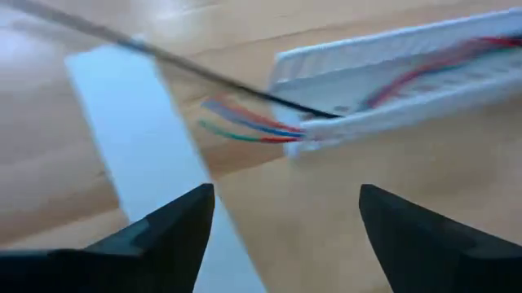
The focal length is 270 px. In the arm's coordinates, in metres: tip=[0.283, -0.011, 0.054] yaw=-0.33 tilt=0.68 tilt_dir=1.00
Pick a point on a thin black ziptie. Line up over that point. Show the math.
Thin black ziptie: at (204, 69)
Going straight down, the gripper lands at: (259, 208)
Gap right in the image ≈ -0.041 m
Gap up in the image ≈ 0.102 m
Image right, in the arm's axes = (cos(yaw), sin(yaw)) = (cos(-0.33), sin(-0.33)) = (0.946, -0.324)
Image up, in the arm's axes = (-sin(yaw), cos(yaw)) = (0.324, 0.946)
Move = gap right × image right + gap up × image up = -0.041 × (0.946, -0.324) + 0.102 × (0.324, 0.946) = (-0.006, 0.110) m
New position = tip + move = (0.283, -0.011) + (-0.006, 0.110) = (0.277, 0.099) m
Length of the move = √((-0.006)² + 0.110²) = 0.110 m
Lined up before the move (within 0.02 m)? 0.110 ≥ 0.02, so no
